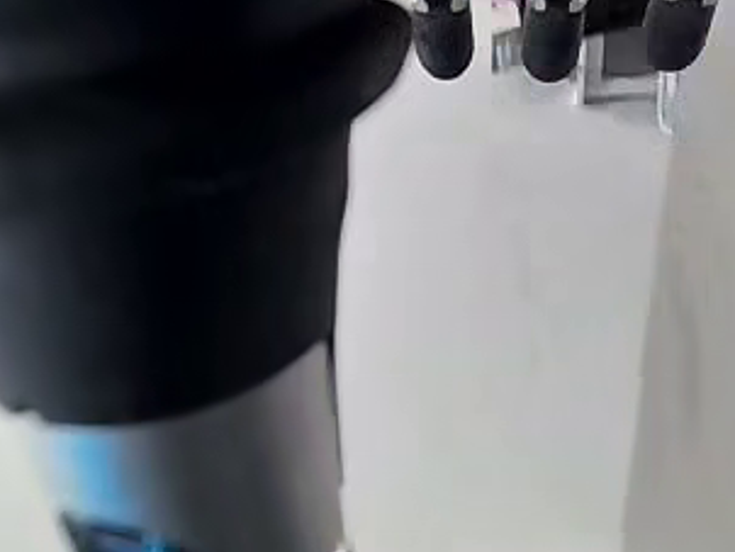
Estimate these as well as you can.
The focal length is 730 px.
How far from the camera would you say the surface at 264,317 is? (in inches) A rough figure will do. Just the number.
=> 3
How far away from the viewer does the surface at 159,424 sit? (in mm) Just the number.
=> 69
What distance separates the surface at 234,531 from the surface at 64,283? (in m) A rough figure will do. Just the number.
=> 0.03
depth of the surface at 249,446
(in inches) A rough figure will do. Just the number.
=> 3
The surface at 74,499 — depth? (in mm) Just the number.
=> 76
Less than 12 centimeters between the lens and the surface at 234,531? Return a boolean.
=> True
